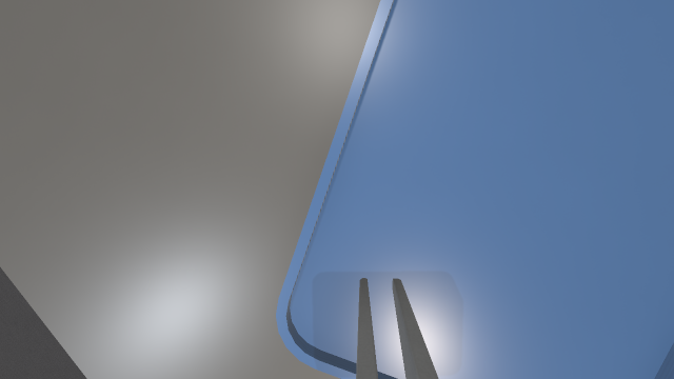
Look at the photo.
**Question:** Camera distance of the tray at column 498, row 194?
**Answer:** 14.2 centimeters

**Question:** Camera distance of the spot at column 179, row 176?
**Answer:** 15.4 centimeters

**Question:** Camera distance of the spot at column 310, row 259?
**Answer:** 15.1 centimeters

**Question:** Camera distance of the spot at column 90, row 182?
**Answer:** 15.7 centimeters

